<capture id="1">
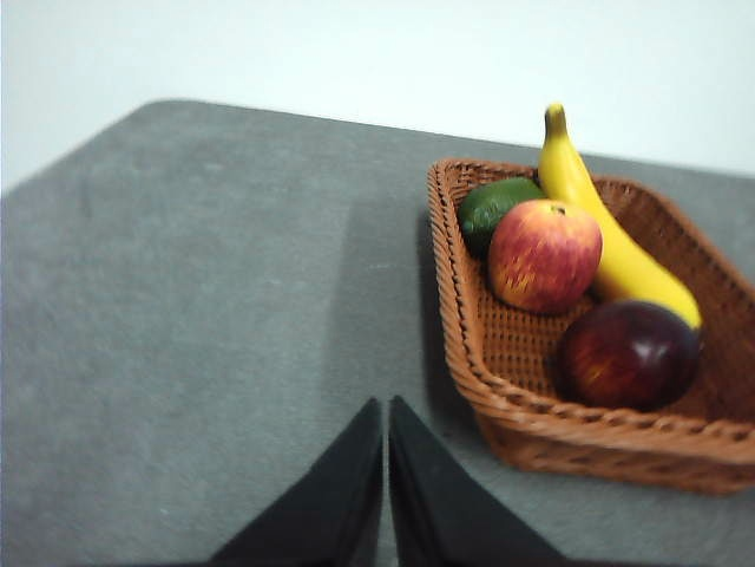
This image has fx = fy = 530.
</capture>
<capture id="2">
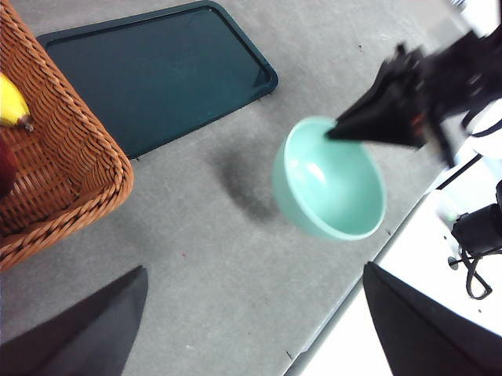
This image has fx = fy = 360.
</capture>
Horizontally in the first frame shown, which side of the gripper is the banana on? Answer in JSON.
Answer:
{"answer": "right"}
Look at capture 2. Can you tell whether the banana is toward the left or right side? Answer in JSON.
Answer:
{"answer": "left"}
